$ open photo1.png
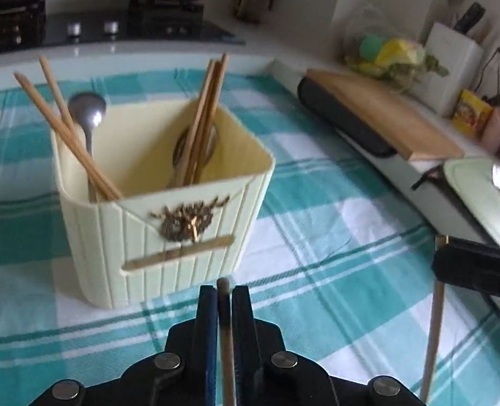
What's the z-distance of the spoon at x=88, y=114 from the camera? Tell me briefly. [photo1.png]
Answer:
I'd say 24.9 cm.
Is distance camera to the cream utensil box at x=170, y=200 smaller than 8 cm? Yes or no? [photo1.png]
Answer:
no
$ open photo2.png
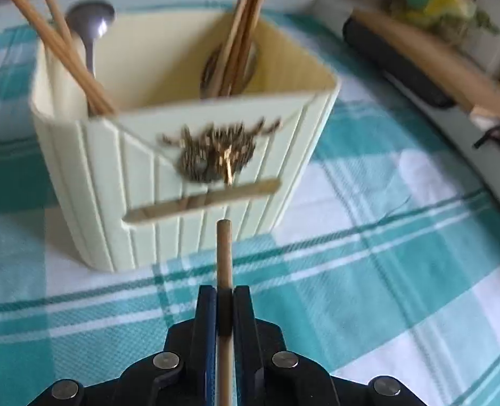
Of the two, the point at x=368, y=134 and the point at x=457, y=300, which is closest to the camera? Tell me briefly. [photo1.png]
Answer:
Looks like the point at x=457, y=300.
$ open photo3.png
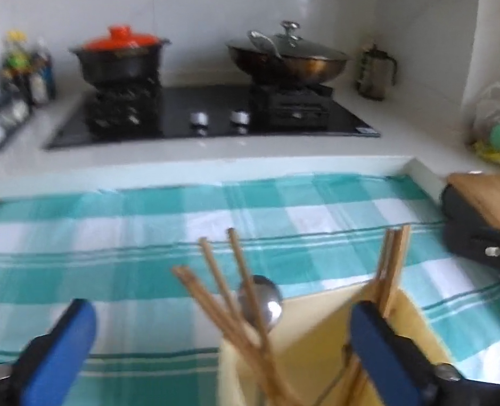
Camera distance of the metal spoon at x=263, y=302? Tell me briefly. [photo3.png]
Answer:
It's 23.4 cm away.
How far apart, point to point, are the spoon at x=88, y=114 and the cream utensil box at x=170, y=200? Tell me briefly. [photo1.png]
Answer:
It's about 12.3 cm.
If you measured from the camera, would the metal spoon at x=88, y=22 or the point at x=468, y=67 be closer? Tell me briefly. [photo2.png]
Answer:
Should be the metal spoon at x=88, y=22.
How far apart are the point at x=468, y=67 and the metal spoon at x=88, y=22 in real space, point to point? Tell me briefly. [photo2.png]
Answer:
The distance is about 64.2 cm.
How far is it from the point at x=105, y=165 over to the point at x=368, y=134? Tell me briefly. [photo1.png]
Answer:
About 42.5 cm.
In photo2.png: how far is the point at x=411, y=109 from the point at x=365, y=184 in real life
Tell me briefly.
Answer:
It comes to 22.8 cm.
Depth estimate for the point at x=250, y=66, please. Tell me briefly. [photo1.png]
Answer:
Approximately 71.4 cm.
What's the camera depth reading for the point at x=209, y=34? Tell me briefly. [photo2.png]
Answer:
Approximately 22.4 cm.
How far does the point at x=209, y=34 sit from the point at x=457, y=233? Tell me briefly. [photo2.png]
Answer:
The distance is about 30.6 cm.
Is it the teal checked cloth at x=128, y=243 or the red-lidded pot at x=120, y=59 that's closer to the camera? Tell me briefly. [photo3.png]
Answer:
It looks like the teal checked cloth is nearer.
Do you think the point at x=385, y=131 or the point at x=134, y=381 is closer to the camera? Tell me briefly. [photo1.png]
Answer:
The point at x=134, y=381 is the nearer one.
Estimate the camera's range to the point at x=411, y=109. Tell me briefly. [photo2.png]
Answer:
It's 44.7 cm away.
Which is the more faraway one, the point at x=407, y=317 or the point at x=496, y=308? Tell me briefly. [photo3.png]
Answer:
The farther one is the point at x=496, y=308.
